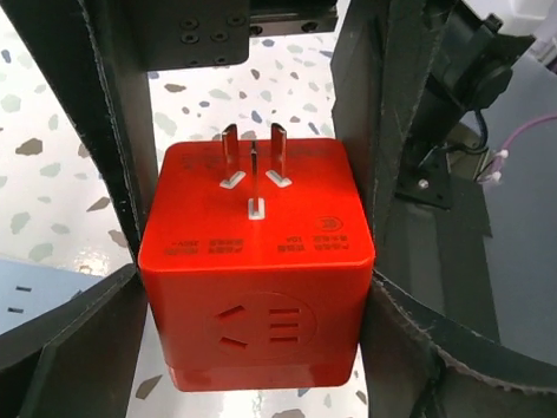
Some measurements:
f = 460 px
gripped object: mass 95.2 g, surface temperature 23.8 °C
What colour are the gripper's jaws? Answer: The gripper's jaws are black.
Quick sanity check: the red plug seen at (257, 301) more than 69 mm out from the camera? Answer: Yep.
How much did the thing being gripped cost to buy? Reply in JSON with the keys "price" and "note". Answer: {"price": null, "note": "The photo doesn't show what it cost, so I can't tell."}
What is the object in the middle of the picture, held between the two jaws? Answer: It is a cube-shaped plug adapter with metal prongs on top and socket holes on its front.
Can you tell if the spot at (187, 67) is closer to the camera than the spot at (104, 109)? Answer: Nope.
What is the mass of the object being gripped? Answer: The gripped object's mass is given as 95.2 g.
